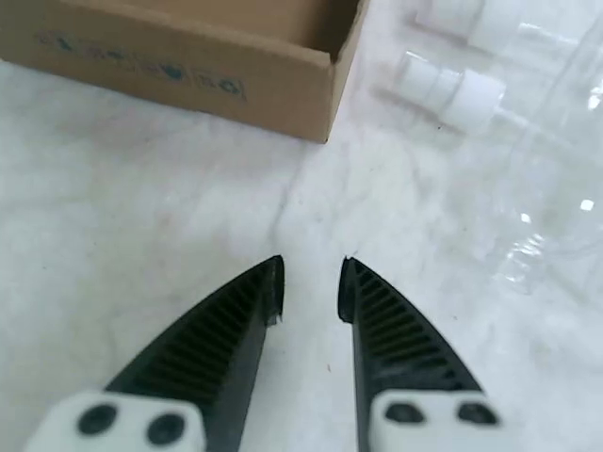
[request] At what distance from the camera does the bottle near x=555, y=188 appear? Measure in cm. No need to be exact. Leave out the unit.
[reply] 17
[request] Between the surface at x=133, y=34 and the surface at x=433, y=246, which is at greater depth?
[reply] surface at x=433, y=246
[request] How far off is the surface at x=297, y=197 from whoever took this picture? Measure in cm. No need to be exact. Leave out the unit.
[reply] 17
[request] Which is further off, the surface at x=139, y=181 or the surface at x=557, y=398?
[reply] surface at x=139, y=181
